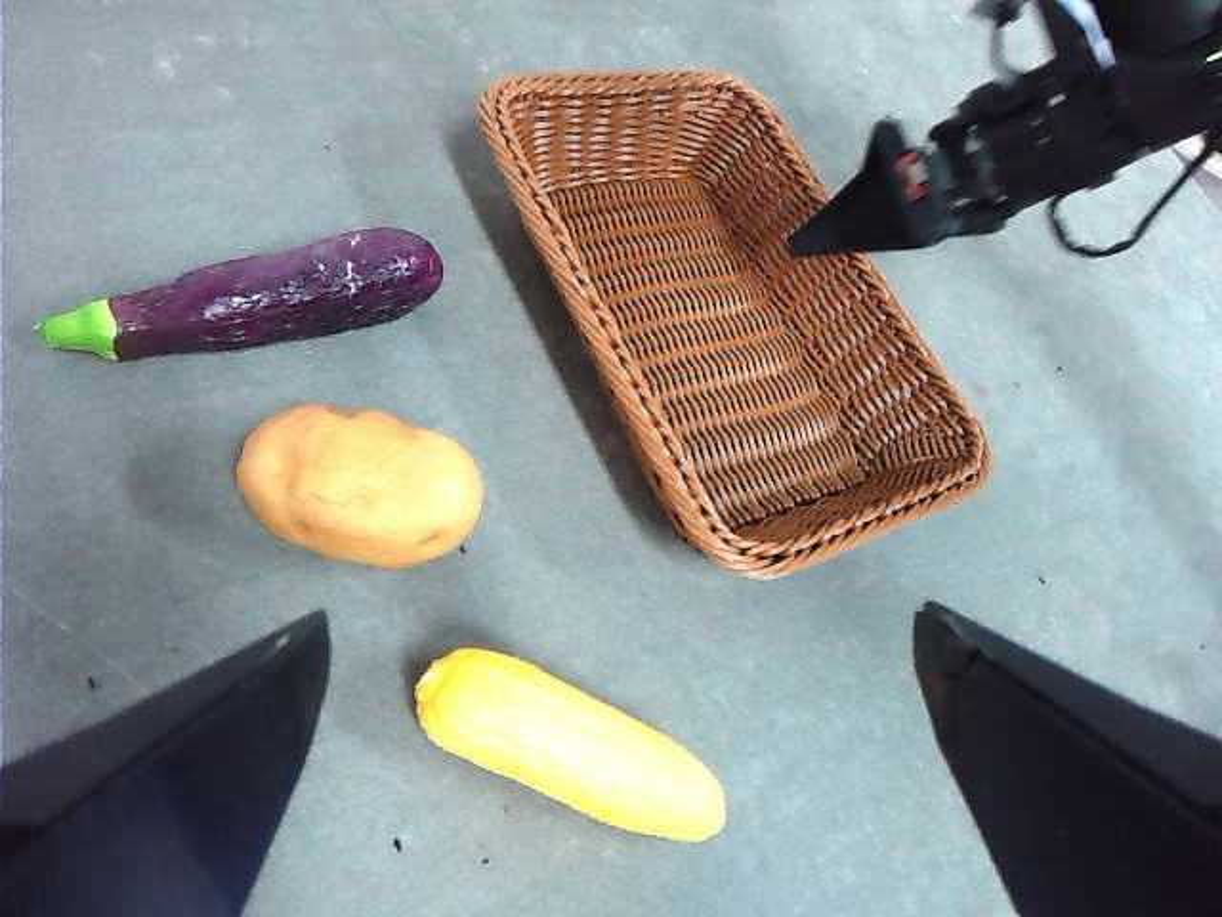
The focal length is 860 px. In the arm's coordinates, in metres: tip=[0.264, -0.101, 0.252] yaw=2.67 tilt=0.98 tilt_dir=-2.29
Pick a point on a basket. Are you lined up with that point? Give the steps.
Basket: at (736, 316)
Spot straight below the gripper: (405, 870)
Error right in the picture: about 0.151 m
Error up in the picture: about 0.307 m
Picture right, in the arm's axes = (cos(yaw), sin(yaw)) = (cos(2.67), sin(2.67)) = (-0.891, 0.454)
Picture up, in the arm's axes = (-sin(yaw), cos(yaw)) = (-0.454, -0.891)
Move = error right * picture right + error up * picture up = 0.151 * (-0.891, 0.454) + 0.307 * (-0.454, -0.891) = (-0.274, -0.205) m
New position = tip + move = (0.264, -0.101) + (-0.274, -0.205) = (-0.010, -0.306) m
Distance to move = sqrt((-0.274)^2 + (-0.205)^2) = 0.342 m
Lined up (within 0.02 m)? 0.342 >= 0.02, so no
